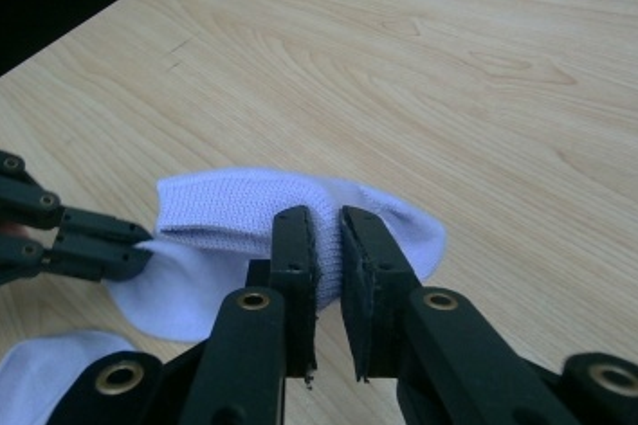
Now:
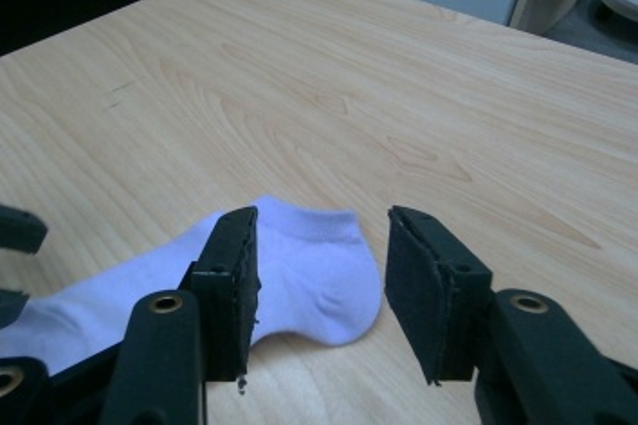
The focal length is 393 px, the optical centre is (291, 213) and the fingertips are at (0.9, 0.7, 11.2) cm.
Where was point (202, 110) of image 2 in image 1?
[265, 55]
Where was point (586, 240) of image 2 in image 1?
out of view
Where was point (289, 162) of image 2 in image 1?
[365, 93]
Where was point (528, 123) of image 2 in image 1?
out of view
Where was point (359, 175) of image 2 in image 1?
[444, 95]
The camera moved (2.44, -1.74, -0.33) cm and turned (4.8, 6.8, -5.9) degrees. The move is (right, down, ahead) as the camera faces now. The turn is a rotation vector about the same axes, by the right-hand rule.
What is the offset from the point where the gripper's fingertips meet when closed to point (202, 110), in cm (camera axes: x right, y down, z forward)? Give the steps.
In image 1: (265, 55)
Lens distortion: small
Corrected for the turn = (265, 55) rotated by (-4.8, -6.8, 5.9) degrees = (234, 86)
Shift in x = 234 - 202 = 32 px
Pixels from centre = 234 - 291 = -57 px
Depth = (focal length * move right - pixels from centre * move ahead) / shift = (393 * 2.44 - (-57) * (-0.33)) / 32 = (958.92 - 18.81) / 32 = 940.11 / 32 = 29.4 cm
Right of the camera = (x - centre x) * depth / focal length = (202 - 291) * 29.4 / 393 = -6.7 cm
Down from the camera = (y - centre y) * depth / focal length = (110 - 213) * 29.4 / 393 = -7.7 cm
Offset = (right, down, depth) - fingertips = (-6.7, -7.7, 29.4) - (0.9, 0.7, 11.2) = (-7.6, -8.4, 18.2) cm
Between the fingers? no
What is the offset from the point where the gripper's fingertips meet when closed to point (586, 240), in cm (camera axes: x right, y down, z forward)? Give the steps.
In image 1: out of view, so can't triangulate
Depth by eye: about 20.3 cm
Right of the camera: about 15.4 cm
Down from the camera: about 1.4 cm
Offset = (right, down, depth) - fingertips = (15.4, 1.4, 20.3) - (0.9, 0.7, 11.2) = (14.5, 0.7, 9.1) cm
Between the fingers? no
